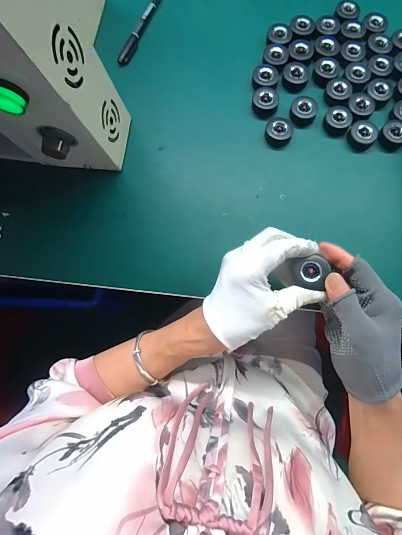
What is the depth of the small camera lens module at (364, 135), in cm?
39.9
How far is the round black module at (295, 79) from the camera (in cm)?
41.7
